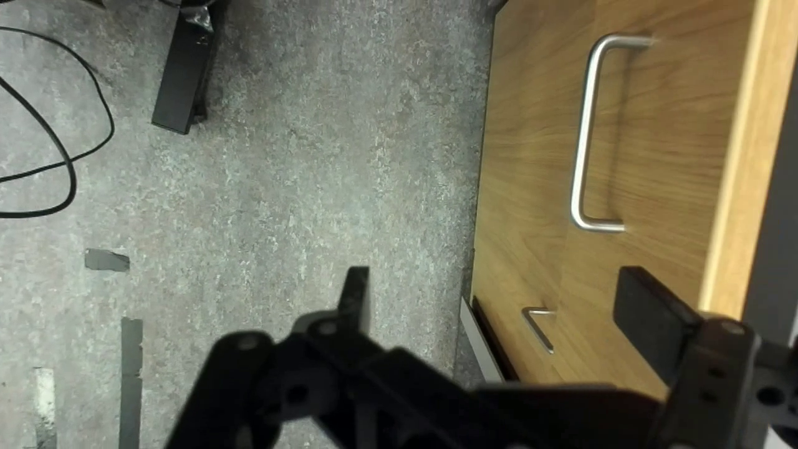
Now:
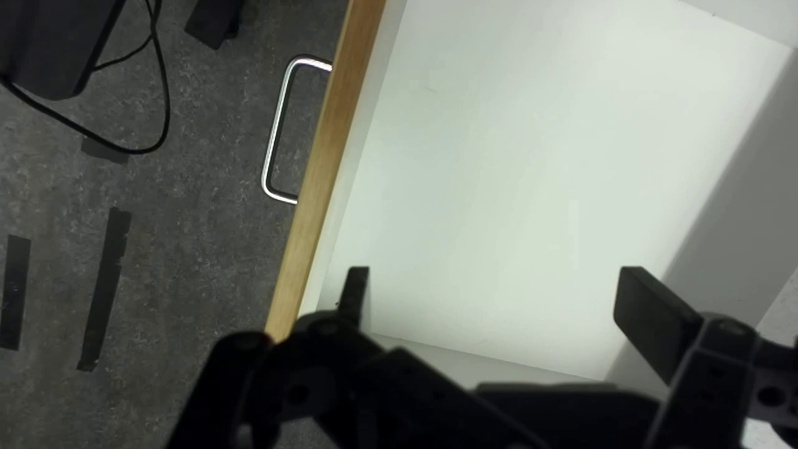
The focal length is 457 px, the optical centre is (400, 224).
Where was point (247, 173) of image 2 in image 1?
[245, 253]
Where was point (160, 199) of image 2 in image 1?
[167, 300]
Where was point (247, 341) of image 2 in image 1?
on the gripper
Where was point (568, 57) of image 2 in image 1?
out of view
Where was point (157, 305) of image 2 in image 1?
hidden
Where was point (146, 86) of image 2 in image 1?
[133, 189]
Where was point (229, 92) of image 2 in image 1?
[211, 175]
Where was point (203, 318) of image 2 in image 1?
hidden
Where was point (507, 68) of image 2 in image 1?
out of view
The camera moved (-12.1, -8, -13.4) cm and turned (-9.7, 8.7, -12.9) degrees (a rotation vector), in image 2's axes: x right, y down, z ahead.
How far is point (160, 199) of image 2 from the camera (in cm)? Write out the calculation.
In image 1: (167, 300)
Lens distortion: small
With the camera's turn undone = (167, 300) rotated by (9.7, -8.7, 12.9) degrees = (70, 159)
Shift in x = 70 - 160 = -90 px
Pixels from centre = 70 - 400 = -330 px
Depth = (focal length * move right - pixels from centre * move ahead) / shift = (457 * (-12.1) - (-330) * (-13.4)) / (-90) = (-5529.7 - 4422) / (-90) = -9951.7 / (-90) = 110.6 cm
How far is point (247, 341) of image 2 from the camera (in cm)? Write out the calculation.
In image 1: it moves with the camera, so can't triangulate
Depth ≈ 10.7 cm
